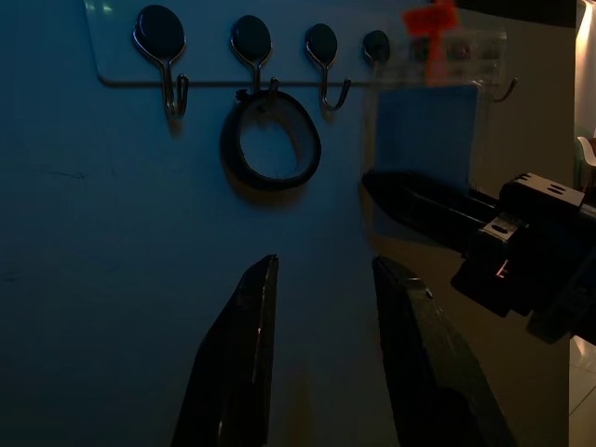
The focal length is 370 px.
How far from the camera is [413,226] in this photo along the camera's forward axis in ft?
0.693

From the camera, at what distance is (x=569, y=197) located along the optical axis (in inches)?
7.03

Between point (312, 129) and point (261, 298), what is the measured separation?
12.5 centimetres

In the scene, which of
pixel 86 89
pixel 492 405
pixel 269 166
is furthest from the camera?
pixel 269 166

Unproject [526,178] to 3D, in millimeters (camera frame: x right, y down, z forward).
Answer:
(122, -25, 197)

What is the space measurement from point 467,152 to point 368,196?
64 mm

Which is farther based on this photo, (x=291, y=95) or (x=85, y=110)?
(x=291, y=95)

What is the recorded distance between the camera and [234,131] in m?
0.166

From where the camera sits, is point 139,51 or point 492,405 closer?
point 492,405

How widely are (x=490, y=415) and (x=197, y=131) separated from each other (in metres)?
0.147

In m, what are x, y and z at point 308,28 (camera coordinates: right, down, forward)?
(0.005, -0.103, 0.193)

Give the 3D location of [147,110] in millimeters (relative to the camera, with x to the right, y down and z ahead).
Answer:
(-61, -47, 150)

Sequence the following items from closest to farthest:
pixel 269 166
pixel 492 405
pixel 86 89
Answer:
pixel 492 405 → pixel 86 89 → pixel 269 166

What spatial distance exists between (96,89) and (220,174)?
59mm

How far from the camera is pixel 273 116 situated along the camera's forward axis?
0.614ft

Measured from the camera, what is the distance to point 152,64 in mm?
147

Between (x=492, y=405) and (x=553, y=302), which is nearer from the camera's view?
(x=492, y=405)

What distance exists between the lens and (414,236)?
219 mm

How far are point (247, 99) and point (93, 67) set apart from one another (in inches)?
2.45

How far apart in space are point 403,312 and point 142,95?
130 millimetres

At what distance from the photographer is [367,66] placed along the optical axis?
0.223 meters

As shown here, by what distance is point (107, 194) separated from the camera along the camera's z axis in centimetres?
14.7

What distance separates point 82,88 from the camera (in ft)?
0.447
